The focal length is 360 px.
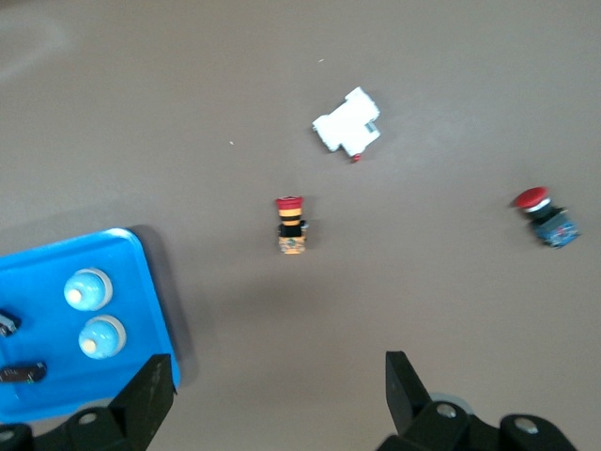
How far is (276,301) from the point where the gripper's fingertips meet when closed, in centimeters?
38.0

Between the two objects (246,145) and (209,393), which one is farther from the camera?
(209,393)

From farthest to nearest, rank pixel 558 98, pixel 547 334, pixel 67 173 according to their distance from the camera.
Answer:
1. pixel 67 173
2. pixel 547 334
3. pixel 558 98

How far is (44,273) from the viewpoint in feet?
1.874

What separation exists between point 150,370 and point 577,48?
58.9cm

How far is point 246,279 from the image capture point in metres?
0.540

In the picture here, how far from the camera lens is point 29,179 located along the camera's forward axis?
556 millimetres

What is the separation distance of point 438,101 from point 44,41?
569mm

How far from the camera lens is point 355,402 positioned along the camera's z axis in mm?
547

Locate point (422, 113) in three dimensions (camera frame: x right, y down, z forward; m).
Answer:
(0.160, -0.153, 0.487)

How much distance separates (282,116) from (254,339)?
0.331 metres

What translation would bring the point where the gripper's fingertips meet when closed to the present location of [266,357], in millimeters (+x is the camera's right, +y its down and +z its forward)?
(-45, 139, 389)

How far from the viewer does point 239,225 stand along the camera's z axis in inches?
20.91

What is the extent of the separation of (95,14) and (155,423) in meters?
0.589

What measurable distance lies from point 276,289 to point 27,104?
0.466 meters

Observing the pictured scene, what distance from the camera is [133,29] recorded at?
512 millimetres

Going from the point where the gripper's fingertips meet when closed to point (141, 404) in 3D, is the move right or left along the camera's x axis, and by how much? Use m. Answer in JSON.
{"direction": "left", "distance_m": 0.043}

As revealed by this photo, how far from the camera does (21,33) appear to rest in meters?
0.529

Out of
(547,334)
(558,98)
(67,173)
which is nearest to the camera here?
(558,98)

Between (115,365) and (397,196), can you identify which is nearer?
(397,196)

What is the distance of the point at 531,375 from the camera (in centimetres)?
51.5

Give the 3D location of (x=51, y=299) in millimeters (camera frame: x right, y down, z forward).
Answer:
(-403, 116, 576)

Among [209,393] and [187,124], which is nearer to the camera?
[187,124]

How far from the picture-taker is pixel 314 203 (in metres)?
0.516

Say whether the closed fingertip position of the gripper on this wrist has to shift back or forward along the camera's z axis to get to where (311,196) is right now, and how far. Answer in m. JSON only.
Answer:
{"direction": "forward", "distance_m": 0.352}

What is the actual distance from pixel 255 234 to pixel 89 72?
339 millimetres

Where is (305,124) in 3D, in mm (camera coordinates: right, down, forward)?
(4, -142, 504)
